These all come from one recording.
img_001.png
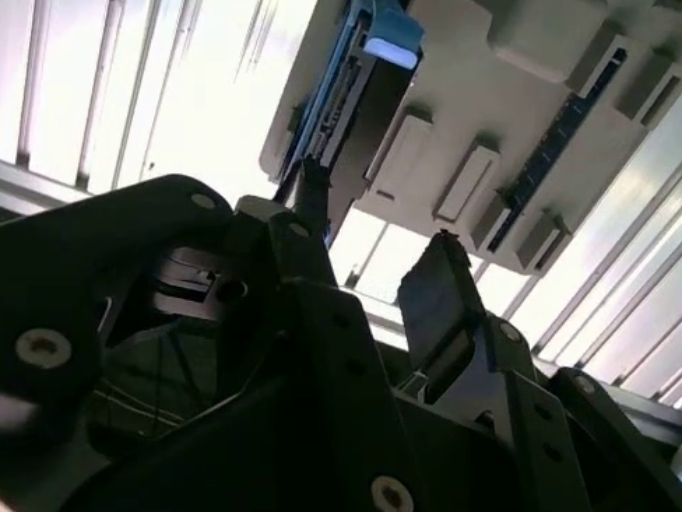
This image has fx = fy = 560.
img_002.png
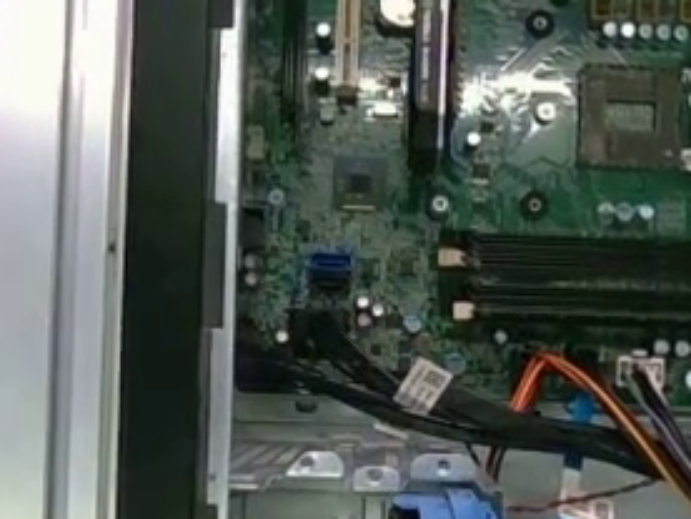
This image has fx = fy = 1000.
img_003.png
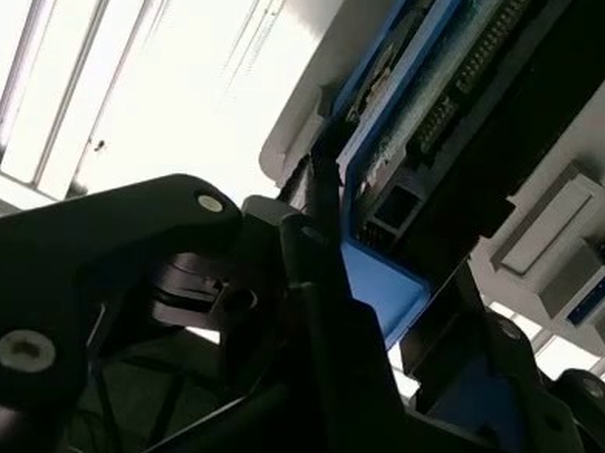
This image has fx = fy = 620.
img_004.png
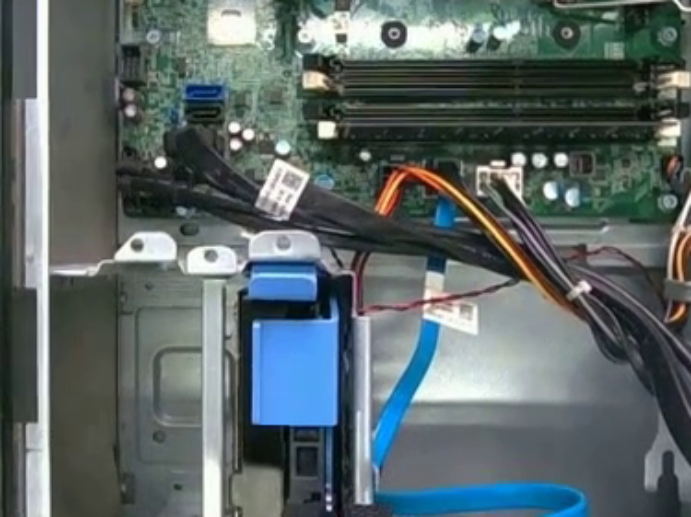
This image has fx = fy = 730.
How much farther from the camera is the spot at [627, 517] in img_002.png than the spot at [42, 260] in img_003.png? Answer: 33.3 centimeters
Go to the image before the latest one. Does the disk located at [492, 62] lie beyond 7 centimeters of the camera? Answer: Yep
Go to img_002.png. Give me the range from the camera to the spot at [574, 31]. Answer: 41.7 centimeters
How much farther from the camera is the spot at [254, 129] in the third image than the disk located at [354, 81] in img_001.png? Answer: 9.5 centimeters
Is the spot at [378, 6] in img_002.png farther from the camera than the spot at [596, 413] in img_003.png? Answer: Yep
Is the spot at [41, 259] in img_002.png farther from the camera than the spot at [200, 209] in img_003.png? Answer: Yep
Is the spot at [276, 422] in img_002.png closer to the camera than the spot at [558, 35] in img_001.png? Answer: Nope
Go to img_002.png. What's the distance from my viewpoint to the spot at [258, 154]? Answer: 41.2 centimeters
